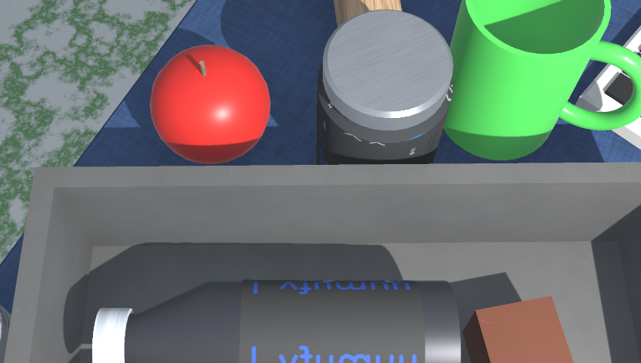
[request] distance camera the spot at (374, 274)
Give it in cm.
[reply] 42.5 cm
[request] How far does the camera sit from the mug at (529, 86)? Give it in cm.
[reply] 39.1 cm
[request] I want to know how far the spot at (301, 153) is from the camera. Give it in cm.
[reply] 46.0 cm
